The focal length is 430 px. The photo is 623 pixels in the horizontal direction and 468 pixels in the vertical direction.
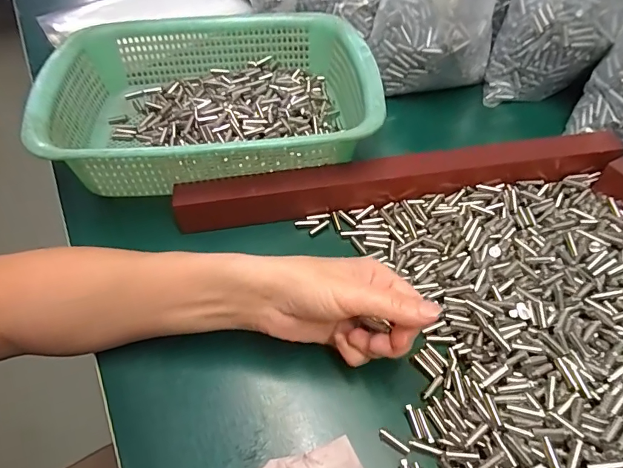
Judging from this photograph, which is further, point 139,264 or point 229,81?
point 229,81

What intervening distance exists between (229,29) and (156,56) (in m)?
0.087

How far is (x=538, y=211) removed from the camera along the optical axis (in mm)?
388

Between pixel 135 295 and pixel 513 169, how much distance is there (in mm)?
331

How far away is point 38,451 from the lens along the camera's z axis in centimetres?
44.7

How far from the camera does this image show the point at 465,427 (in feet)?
0.892

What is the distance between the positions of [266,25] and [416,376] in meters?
0.391

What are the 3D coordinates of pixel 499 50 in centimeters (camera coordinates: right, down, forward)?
(20.7, -20.2, 48.3)

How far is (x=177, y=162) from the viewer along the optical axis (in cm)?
35.0

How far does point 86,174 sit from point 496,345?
34.2 centimetres

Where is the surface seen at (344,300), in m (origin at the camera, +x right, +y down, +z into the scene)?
(0.019, 0.039, 0.255)

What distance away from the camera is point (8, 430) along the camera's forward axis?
0.436 meters

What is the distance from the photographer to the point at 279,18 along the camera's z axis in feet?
1.562

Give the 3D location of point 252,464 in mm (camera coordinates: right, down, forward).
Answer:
(-37, 144, 272)

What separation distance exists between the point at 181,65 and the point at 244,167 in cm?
20.4

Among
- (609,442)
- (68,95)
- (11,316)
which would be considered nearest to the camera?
(609,442)

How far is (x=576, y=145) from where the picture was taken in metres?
0.400

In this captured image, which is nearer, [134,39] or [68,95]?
[68,95]

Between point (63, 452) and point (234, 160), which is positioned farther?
point (63, 452)

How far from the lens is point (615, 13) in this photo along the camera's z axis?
1.383ft

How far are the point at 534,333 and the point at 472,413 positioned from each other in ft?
0.241

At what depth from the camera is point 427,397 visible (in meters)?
0.291

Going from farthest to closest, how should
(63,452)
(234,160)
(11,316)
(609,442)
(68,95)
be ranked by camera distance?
(63,452)
(68,95)
(234,160)
(11,316)
(609,442)
